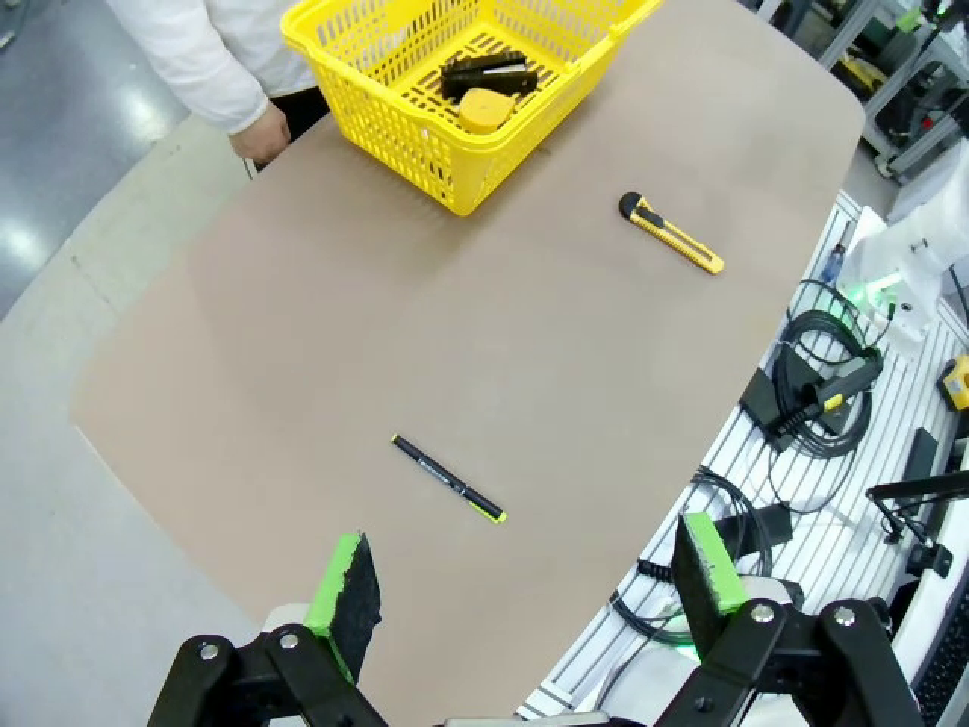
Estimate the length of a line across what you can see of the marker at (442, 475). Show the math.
Real span: about 13.2 cm
Edge pixels: (393, 439), (503, 519)
Span in pixels = sqrt((503 - 393)^2 + (519 - 439)^2) = 136 px
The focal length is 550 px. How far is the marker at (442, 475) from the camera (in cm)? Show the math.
Depth = focal length * real span / span in pixels = 550 * 13.2 / 136 = 53.4 cm
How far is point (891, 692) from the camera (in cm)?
6.1
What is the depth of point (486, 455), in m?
0.535
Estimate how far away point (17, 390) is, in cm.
132.2
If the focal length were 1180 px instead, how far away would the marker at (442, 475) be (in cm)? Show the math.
Depth = focal length * real span / span in pixels = 1180 * 13.2 / 136 = 114.5 cm
